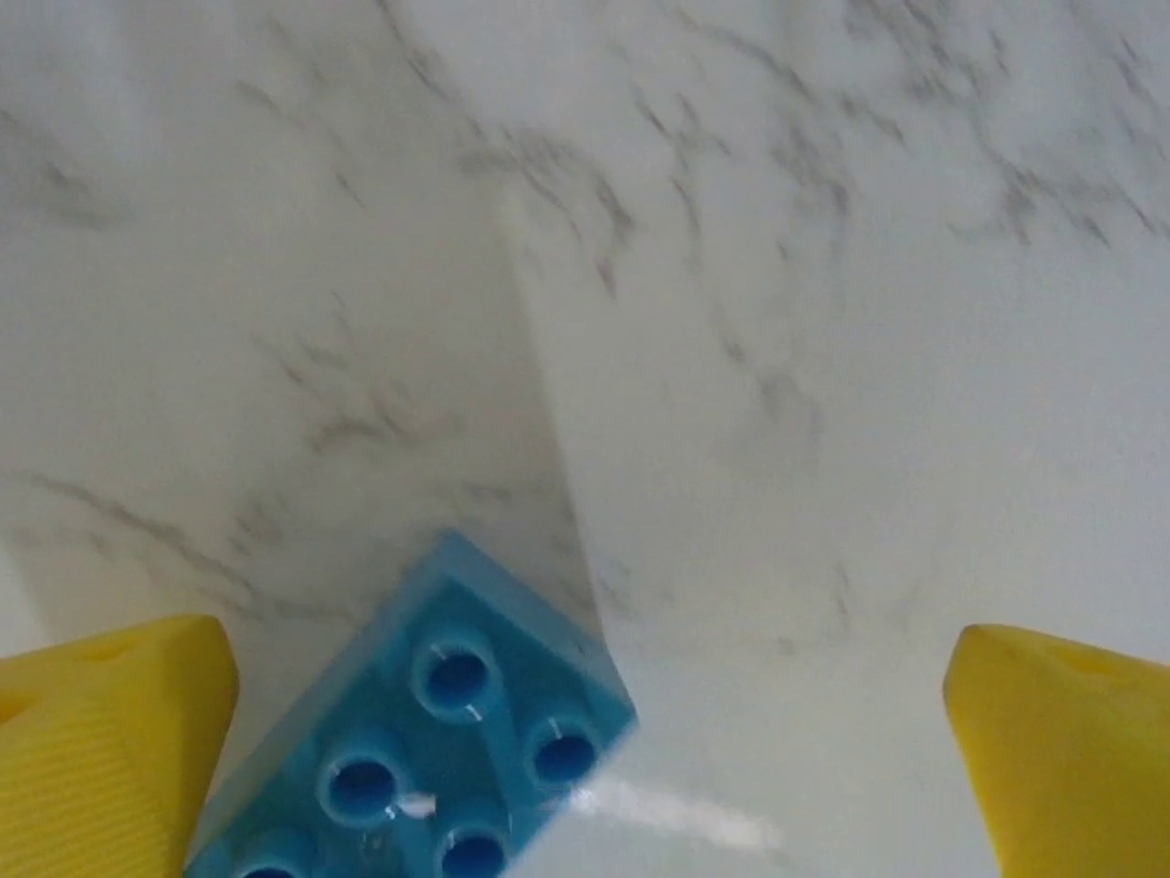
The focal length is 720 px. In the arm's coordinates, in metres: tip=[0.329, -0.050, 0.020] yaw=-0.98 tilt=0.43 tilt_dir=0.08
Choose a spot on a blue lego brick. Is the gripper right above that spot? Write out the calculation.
Blue lego brick: at (441, 741)
Going straight down, the gripper lands at: (589, 659)
Error right in the image ≈ -0.020 m
Error up in the image ≈ -0.002 m
Image right, in the arm's axes = (cos(yaw), sin(yaw)) = (cos(-0.98), sin(-0.98)) = (0.557, -0.830)
Image up, in the arm's axes = (-sin(yaw), cos(yaw)) = (0.830, 0.557)
Move = error right × image right + error up × image up = -0.020 × (0.557, -0.830) + (-0.002) × (0.830, 0.557) = (-0.013, 0.015) m
Target = tip + move = (0.329, -0.050) + (-0.013, 0.015) = (0.316, -0.035) m
Length of the move = √((-0.013)² + 0.015²) = 0.01985 m
Lined up (within 0.02 m)? 0.01985 < 0.02, so yes
